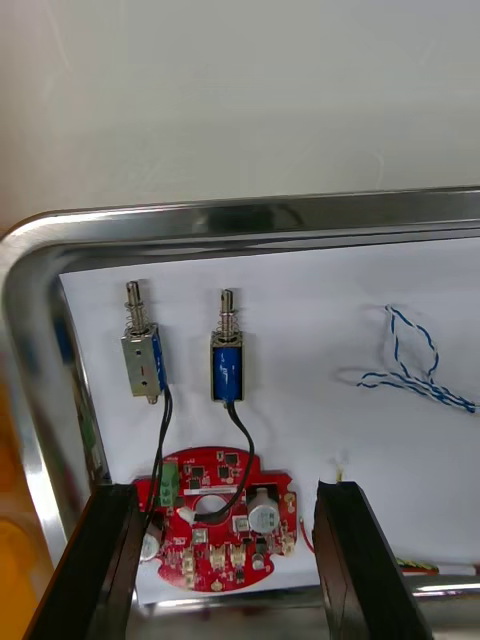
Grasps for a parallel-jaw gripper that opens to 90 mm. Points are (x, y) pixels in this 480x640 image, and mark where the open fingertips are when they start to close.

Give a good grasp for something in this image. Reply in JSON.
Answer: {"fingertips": [[187, 361], [266, 360]]}

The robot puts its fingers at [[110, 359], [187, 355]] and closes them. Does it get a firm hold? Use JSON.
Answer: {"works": true}

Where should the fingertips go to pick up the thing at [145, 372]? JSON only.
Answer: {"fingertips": [[108, 362], [187, 353]]}

